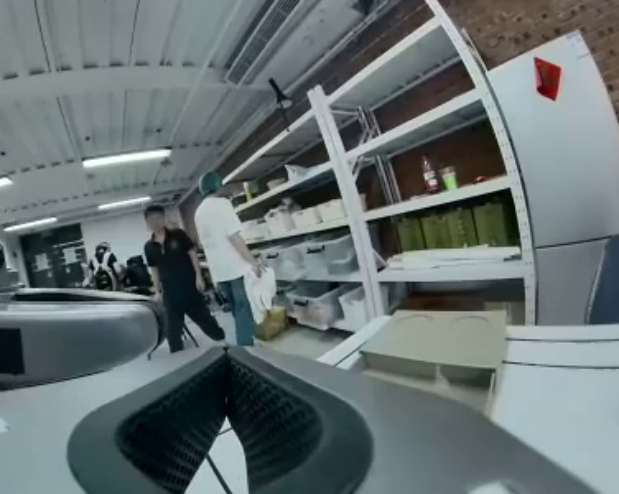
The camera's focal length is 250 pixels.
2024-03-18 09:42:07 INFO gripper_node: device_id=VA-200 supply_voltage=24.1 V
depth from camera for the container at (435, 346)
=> 0.44 meters.
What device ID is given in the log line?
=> The device ID is VA-200.
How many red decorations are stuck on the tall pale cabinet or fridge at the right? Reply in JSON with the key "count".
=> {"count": 1}
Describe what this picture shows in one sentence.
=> It shows a workshop-like room with people in the background, tall white shelves holding bins and other items against a brick wall, and a dark gripper in the foreground.
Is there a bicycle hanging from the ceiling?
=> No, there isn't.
